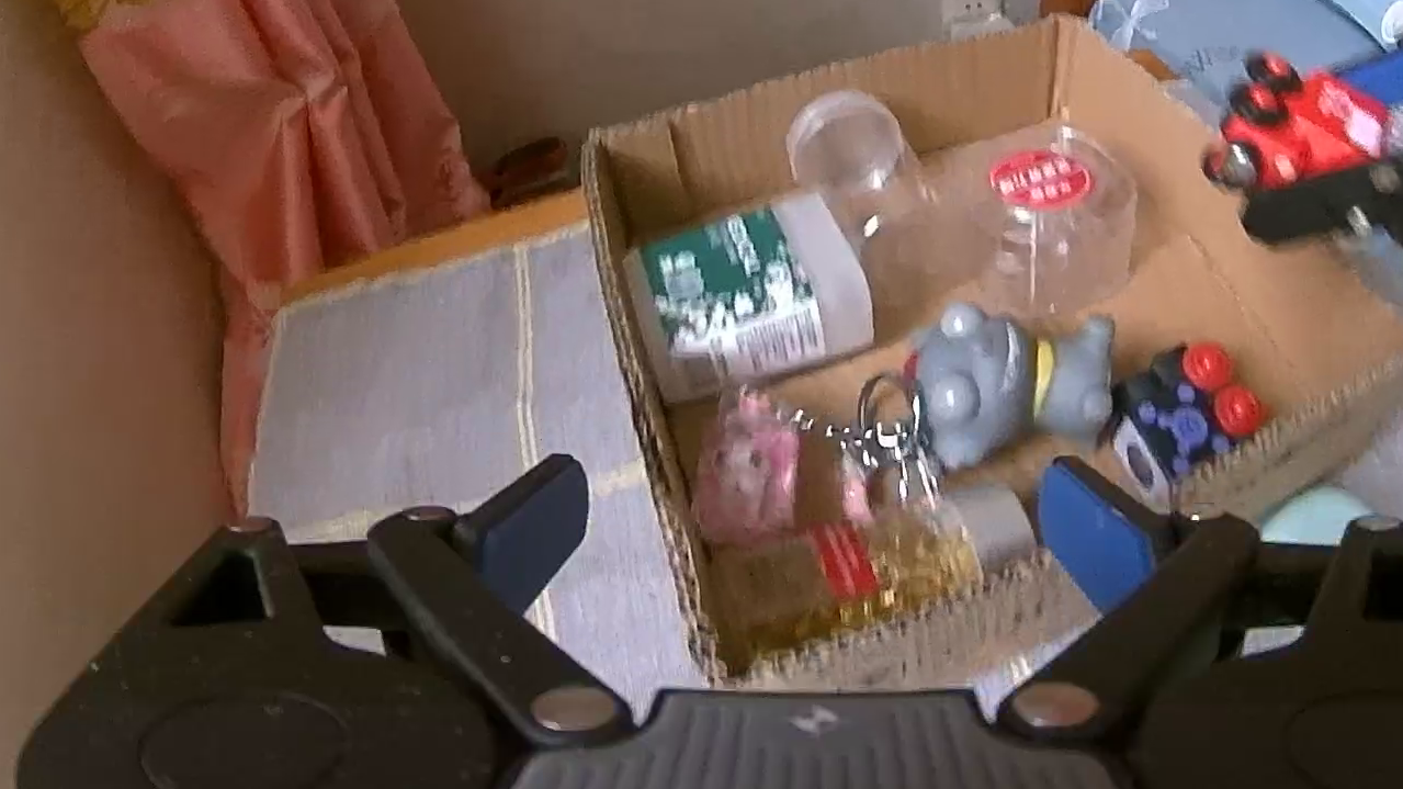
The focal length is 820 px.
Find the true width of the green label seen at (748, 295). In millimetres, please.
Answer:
55mm
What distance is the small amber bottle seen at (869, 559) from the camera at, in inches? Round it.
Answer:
9in
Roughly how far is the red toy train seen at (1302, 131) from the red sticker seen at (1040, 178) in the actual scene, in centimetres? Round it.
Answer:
14cm
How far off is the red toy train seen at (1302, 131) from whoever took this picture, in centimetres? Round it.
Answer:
19cm
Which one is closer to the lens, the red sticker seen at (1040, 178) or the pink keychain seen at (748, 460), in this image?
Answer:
the pink keychain
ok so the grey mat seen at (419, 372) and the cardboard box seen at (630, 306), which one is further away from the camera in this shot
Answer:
the grey mat
